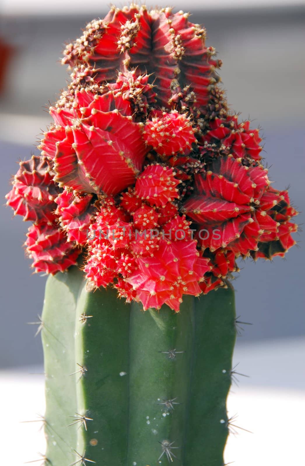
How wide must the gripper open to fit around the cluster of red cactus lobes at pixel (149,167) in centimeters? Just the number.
7.5
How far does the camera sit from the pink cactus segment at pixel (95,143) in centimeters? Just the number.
16.0
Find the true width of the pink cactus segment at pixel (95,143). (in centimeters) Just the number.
2.4
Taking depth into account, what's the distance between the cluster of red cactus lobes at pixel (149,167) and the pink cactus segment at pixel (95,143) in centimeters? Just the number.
1.6
